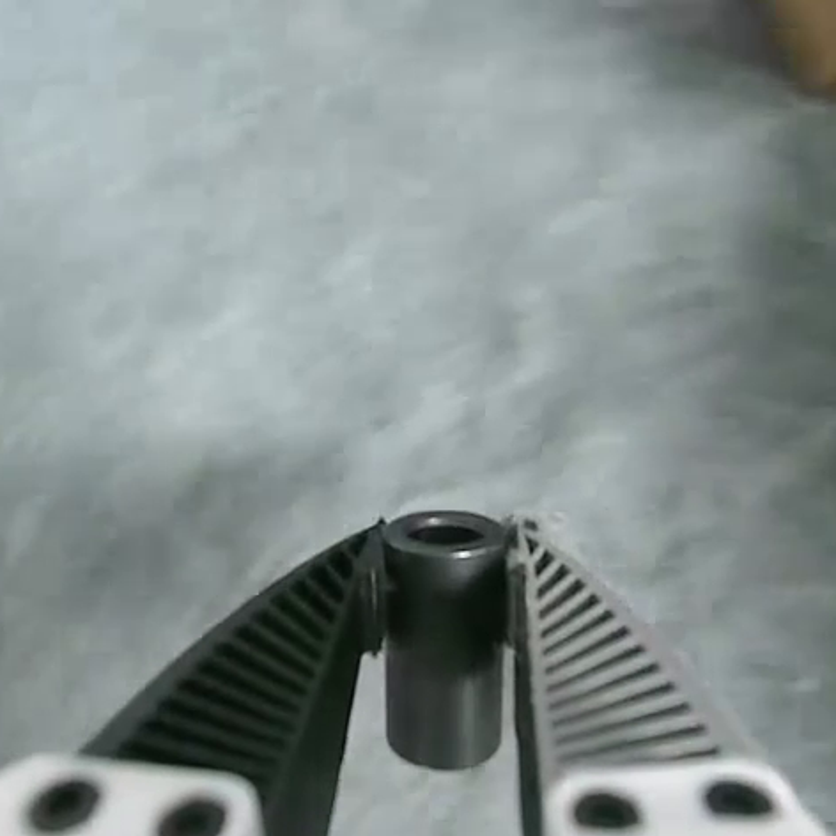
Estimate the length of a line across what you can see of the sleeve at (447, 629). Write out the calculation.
Real size ≈ 4.2 cm
Endpoints: (447, 512), (447, 769)
Size in the image = 769 − 512 = 257 px
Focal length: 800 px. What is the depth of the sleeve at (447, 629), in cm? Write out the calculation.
Depth = focal length × real size ÷ size in the image = 800 × 4.2 ÷ 257 = 13.1 cm
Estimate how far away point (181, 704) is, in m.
0.090
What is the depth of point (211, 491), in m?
0.235
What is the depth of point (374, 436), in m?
0.223
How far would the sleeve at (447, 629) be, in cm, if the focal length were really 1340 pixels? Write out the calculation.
Depth = focal length × real size ÷ size in the image = 1340 × 4.2 ÷ 257 = 21.9 cm
